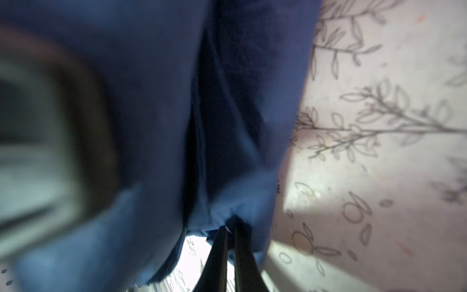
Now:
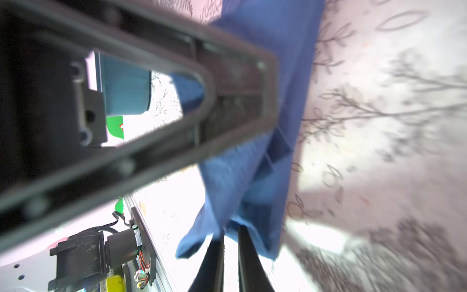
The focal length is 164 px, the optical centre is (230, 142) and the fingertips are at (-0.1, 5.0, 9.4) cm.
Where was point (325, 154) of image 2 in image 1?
[346, 178]
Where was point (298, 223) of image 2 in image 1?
[306, 260]
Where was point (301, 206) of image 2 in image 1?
[310, 239]
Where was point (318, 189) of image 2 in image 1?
[335, 223]
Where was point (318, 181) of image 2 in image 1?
[335, 212]
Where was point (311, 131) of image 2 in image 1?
[327, 144]
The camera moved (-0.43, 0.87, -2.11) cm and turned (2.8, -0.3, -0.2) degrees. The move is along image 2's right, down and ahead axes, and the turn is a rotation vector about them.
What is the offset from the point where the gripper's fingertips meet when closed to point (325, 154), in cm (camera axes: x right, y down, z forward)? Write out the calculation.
Same point in image 1: (346, 178)
Lens distortion: small
Without the rotation = (346, 178) rotated by (-2.8, 0.3, 0.2) degrees = (349, 187)
Disparity in y = 187 - 154 = 33 px
Pixels from centre = 187 - 142 = 45 px
Depth = (focal length × move down - pixels from centre × move ahead) / disparity = (164 × 0.87 - 45 × (-2.11)) / 33 = (142.68 - (-94.95)) / 33 = 237.63 / 33 = 7.2 cm
Right of the camera = (x - centre x) × depth / focal length = (325 - 230) × 7.2 / 164 = 4.2 cm
Down from the camera = (y - centre y) × depth / focal length = (154 - 142) × 7.2 / 164 = 0.5 cm
From the fingertips = (right, down, depth) - fingertips = (4.2, 0.5, 7.2) - (-0.1, 5.0, 9.4) = (4.3, -4.5, -2.2) cm
Would closing now pinch that exact spot? no
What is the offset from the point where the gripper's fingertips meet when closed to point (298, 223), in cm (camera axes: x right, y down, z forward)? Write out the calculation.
Same point in image 1: (306, 260)
Lens distortion: small
Without the rotation = (306, 260) rotated by (-2.8, 0.3, 0.2) degrees = (310, 273)
Disparity in y = 273 - 223 = 50 px
Pixels from centre = 273 - 142 = 131 px
Depth = (focal length × move down - pixels from centre × move ahead) / disparity = (164 × 0.87 - 131 × (-2.11)) / 50 = (142.68 - (-276.41)) / 50 = 419.09 / 50 = 8.4 cm
Right of the camera ≈ 3.5 cm
Down from the camera ≈ 3.9 cm
From the fingertips = (right, down, depth) - fingertips = (3.5, 3.9, 8.4) - (-0.1, 5.0, 9.4) = (3.6, -1.1, -1.0) cm
Would closing now pinch that exact spot? maybe
